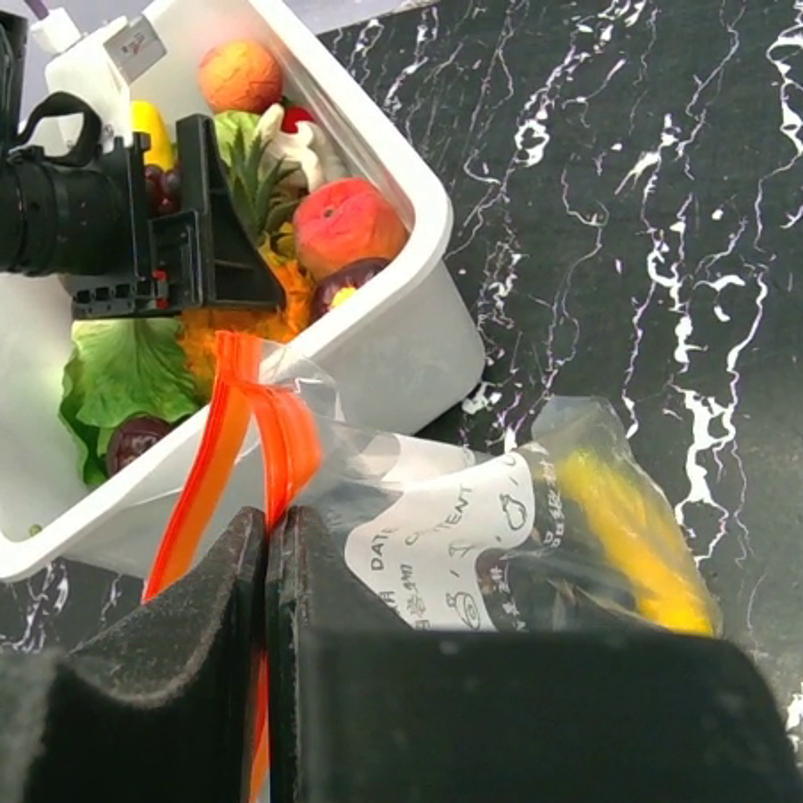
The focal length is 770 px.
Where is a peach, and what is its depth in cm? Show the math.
Pixel: (237, 70)
Edge pixels: (199, 77), (281, 77)
Apparent size = 281 − 199 = 82 px
Actual size ≈ 6.6 cm
Depth = focal length × actual size ÷ apparent size = 770 × 6.6 ÷ 82 = 62.0 cm
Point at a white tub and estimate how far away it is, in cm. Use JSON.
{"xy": [393, 345], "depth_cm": 39.2}
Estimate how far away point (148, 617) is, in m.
0.089
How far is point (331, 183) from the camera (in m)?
0.520
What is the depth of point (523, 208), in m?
0.515
